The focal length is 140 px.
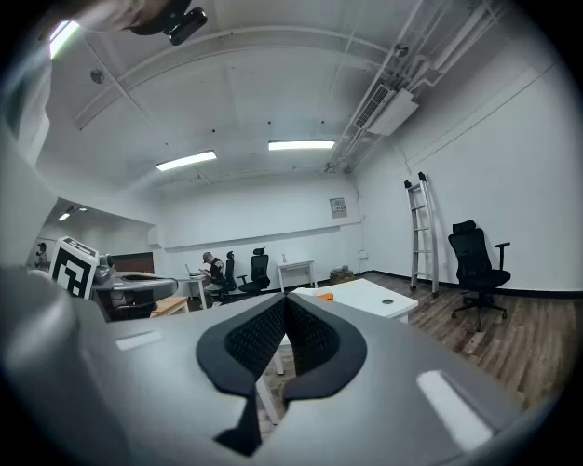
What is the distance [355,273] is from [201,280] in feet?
10.54

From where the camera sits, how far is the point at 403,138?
1626 millimetres

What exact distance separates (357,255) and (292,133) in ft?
9.68

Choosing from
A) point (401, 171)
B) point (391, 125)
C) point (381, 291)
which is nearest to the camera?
point (381, 291)

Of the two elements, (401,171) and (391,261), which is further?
(391,261)

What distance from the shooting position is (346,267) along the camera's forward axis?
9.540 ft

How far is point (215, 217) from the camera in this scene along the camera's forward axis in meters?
2.87

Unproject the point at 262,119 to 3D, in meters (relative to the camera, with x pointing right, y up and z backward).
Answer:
(-0.464, 1.801, -1.804)

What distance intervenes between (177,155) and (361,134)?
348.0 cm

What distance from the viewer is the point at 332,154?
2719 millimetres

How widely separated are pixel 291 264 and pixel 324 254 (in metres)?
0.88

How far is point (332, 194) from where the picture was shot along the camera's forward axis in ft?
10.45

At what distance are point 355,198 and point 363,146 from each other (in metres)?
1.24

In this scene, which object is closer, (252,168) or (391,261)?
(391,261)

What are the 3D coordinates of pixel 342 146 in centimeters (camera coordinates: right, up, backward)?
(104.0, 175.5, -245.9)

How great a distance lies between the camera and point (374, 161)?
2.40 metres

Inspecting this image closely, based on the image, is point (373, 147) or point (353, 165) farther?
point (353, 165)

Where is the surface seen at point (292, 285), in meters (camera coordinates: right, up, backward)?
(0.033, -1.176, -3.041)

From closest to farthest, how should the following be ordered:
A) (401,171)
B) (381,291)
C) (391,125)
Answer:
(381,291)
(391,125)
(401,171)

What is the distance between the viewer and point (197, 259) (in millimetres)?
2800

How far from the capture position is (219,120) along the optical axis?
5.360 feet

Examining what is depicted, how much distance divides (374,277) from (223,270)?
3059mm

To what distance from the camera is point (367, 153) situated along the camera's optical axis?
2.54 meters
